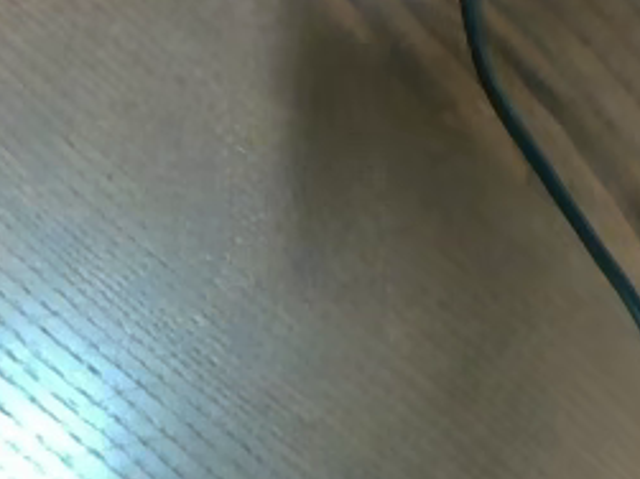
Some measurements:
1. Work out how far the spot at (x=360, y=357) is from the camera's viewpoint. Round it. Use a full sentence.
Relative to the camera, the spot at (x=360, y=357) sits at a depth of 10 in.
2. distance camera the spot at (x=281, y=194)
Round it. Use a full sentence.
The spot at (x=281, y=194) appears at a camera distance of 10 in.
3. Tell me the distance from the viewpoint to the spot at (x=205, y=256). Round it. Use a full sentence.
From the viewpoint of this photo, the spot at (x=205, y=256) is 10 in away.
4. Depth estimate for the spot at (x=564, y=136), please. Round it. Use a full sentence.
From the lens, the spot at (x=564, y=136) is about 10 in away.
